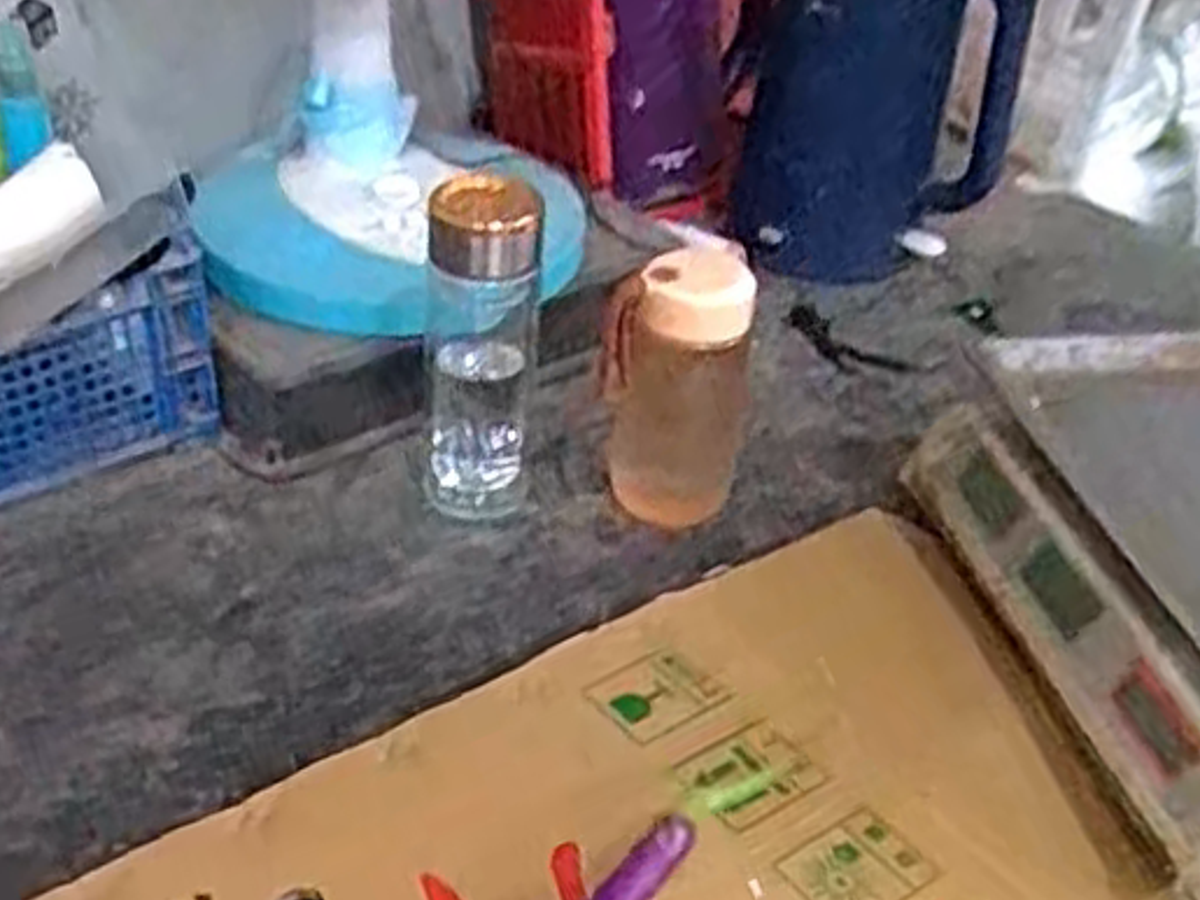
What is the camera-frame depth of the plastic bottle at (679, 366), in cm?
82.2
